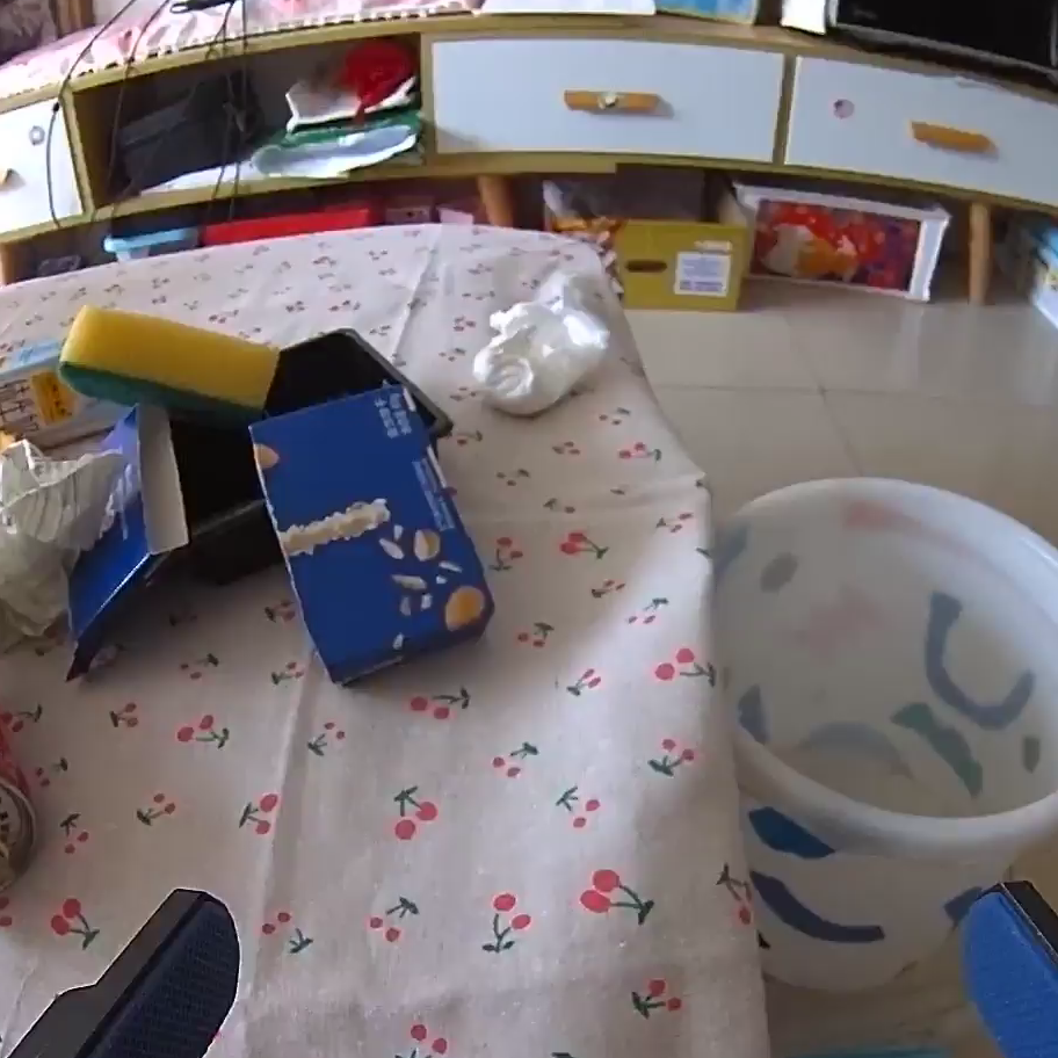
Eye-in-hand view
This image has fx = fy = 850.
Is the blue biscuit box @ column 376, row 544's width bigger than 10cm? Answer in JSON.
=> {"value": false}
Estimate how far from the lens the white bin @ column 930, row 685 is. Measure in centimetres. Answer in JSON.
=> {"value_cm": 43}
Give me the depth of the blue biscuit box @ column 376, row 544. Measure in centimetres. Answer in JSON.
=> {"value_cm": 26}
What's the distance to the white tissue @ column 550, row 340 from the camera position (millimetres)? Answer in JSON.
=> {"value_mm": 402}
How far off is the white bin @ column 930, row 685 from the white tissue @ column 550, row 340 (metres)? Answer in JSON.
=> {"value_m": 0.27}
